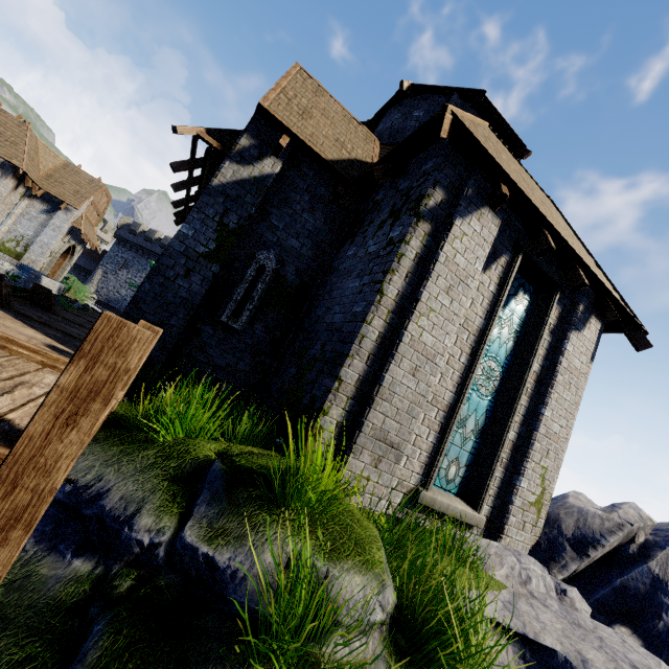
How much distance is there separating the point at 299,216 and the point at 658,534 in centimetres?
1087

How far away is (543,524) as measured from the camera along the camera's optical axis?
7.12 metres

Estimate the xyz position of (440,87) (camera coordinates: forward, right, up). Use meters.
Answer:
(10.88, 3.45, 8.04)

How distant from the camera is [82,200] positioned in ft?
83.4

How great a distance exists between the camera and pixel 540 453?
6.71 metres

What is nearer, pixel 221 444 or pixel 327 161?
pixel 221 444

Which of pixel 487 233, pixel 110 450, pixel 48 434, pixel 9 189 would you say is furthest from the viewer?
pixel 9 189

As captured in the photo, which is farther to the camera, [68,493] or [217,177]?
[217,177]

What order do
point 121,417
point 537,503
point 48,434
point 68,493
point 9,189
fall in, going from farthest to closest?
point 9,189, point 537,503, point 121,417, point 68,493, point 48,434

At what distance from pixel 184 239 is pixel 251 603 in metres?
6.04

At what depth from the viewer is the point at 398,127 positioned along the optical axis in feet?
37.0

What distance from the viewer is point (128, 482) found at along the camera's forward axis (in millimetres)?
3174

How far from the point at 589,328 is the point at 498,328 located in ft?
8.07

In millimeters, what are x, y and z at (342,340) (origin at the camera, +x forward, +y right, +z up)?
(5375, 126, -92)

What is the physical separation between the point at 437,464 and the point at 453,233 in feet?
12.8

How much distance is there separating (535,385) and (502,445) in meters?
1.56

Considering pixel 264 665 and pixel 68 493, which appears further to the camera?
pixel 68 493

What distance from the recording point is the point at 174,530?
2.85m

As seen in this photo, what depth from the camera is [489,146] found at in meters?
6.29

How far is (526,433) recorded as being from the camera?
6781 millimetres

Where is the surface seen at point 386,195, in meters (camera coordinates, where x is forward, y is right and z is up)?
(7.12, 1.10, 2.95)

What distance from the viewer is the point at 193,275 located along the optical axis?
21.7 ft

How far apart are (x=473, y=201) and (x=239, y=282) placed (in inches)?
188
